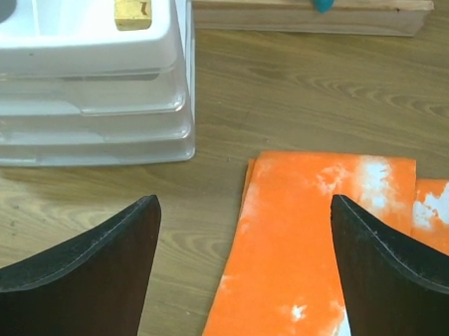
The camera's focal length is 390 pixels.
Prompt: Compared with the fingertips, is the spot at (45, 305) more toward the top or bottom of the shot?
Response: bottom

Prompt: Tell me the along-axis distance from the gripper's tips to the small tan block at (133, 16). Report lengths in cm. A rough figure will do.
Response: 13 cm

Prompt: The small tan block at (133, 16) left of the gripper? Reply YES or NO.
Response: YES

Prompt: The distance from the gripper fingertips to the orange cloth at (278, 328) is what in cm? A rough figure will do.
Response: 26 cm

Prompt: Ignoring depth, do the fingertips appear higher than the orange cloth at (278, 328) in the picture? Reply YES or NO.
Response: YES

